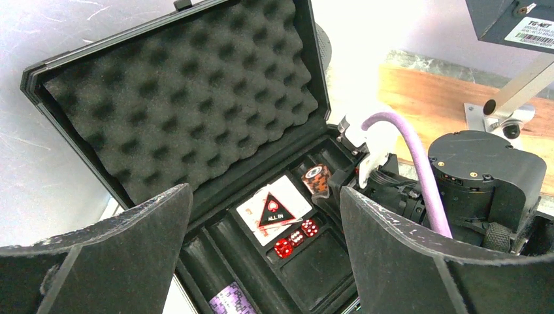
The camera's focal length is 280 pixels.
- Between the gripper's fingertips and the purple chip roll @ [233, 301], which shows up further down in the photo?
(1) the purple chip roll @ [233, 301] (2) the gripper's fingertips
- 1
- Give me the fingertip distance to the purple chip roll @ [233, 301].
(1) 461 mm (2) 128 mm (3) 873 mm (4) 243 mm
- 4
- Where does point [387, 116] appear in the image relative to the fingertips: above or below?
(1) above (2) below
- 1
